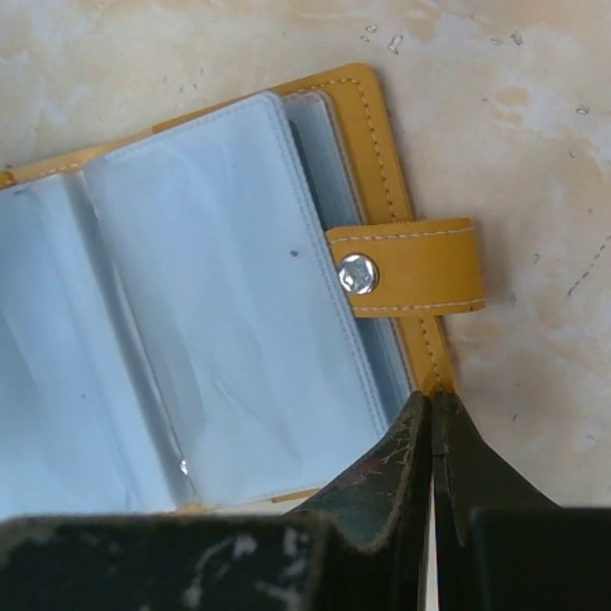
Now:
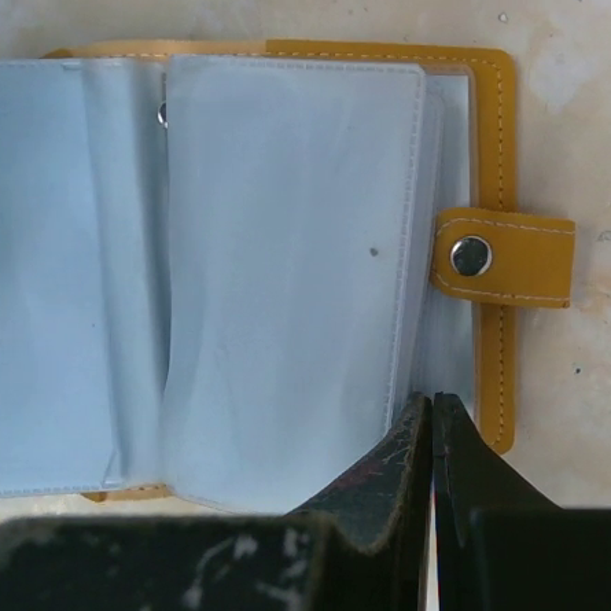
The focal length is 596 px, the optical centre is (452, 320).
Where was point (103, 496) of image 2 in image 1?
hidden
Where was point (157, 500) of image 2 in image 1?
hidden
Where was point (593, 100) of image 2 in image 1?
[425, 150]
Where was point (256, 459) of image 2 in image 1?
hidden
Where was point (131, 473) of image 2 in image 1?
out of view
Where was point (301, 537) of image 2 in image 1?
on the gripper
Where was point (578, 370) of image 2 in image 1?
hidden
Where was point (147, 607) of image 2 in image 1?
on the gripper
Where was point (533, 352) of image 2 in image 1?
hidden
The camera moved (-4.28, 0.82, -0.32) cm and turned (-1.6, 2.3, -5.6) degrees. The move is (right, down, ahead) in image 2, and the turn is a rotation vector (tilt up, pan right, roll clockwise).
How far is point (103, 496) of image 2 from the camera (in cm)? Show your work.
In image 1: hidden, so can't triangulate
Depth ≈ 16.8 cm
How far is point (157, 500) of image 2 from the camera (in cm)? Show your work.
In image 1: hidden, so can't triangulate
Depth ≈ 17.2 cm
